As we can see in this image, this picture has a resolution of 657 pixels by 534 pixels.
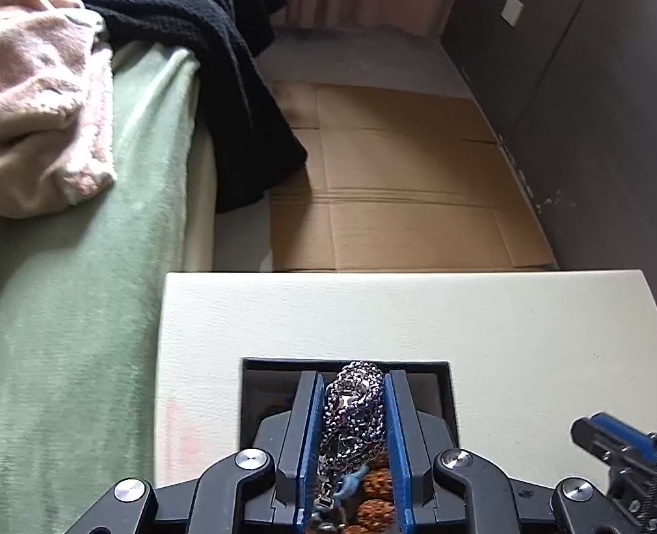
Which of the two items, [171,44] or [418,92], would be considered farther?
[418,92]

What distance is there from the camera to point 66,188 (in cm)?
26.4

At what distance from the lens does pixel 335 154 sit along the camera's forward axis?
995 mm

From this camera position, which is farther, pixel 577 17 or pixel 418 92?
pixel 418 92

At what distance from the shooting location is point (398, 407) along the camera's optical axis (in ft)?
0.330

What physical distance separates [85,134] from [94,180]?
57 millimetres

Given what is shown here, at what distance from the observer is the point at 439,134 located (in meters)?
1.103

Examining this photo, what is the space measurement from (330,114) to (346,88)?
0.161m

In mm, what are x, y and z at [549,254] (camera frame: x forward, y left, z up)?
(909, -560, 35)

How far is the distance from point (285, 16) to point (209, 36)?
0.979 metres

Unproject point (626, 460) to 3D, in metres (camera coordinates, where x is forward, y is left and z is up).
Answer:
(0.152, -0.158, -0.104)

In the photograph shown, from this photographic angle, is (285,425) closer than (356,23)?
Yes

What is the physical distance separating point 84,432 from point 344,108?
3.567 ft

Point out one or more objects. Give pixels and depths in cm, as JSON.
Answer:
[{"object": "open black box", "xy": [275, 387], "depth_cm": 19.4}, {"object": "pale worktop", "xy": [530, 322], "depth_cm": 27.8}]

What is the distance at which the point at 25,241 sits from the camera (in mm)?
256

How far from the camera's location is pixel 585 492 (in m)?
0.058

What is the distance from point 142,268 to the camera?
0.902 ft

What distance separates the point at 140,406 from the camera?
22.5 centimetres
